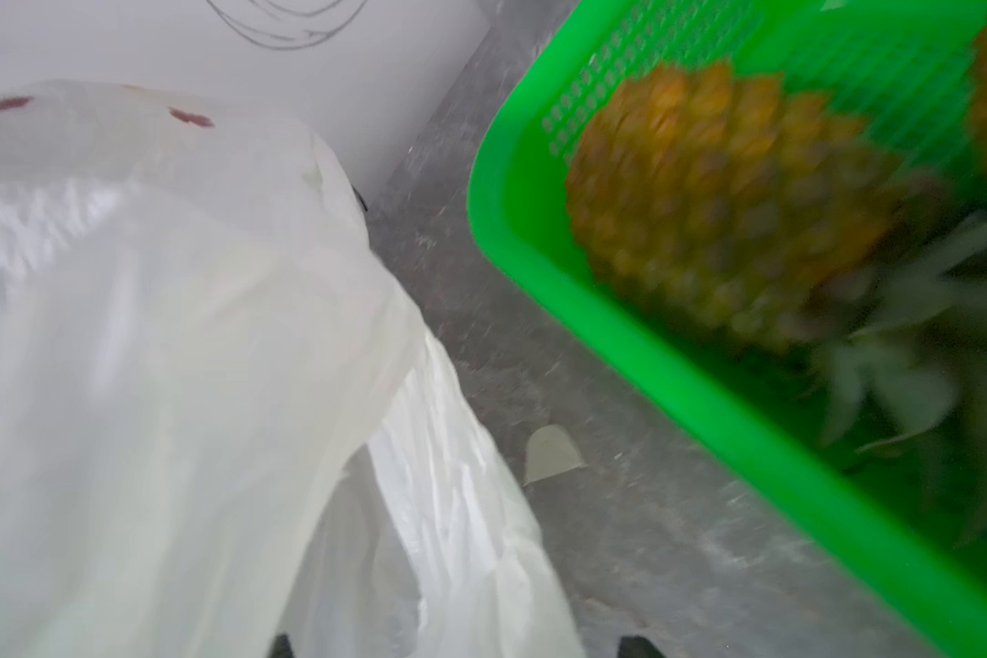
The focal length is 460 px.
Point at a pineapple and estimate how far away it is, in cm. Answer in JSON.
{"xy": [736, 196], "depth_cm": 16.5}
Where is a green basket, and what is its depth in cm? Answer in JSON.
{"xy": [873, 44], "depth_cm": 23.8}
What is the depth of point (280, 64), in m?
0.433
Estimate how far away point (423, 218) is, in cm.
41.8
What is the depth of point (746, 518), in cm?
21.5
